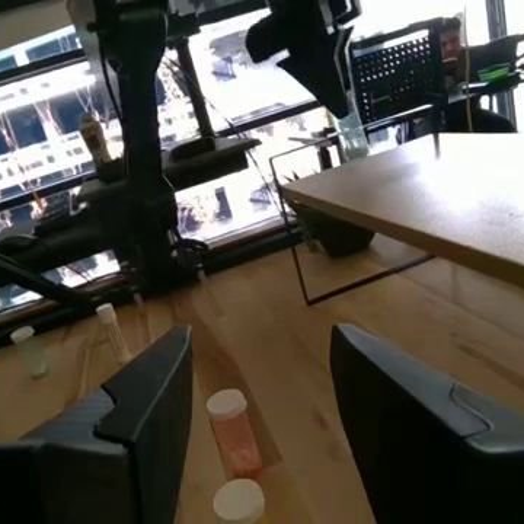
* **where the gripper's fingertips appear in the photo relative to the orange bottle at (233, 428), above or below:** above
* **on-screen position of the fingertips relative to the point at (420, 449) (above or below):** above
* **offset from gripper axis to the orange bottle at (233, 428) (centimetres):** 0.5 to the left, 16.4 down
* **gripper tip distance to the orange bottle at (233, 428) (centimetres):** 23.4
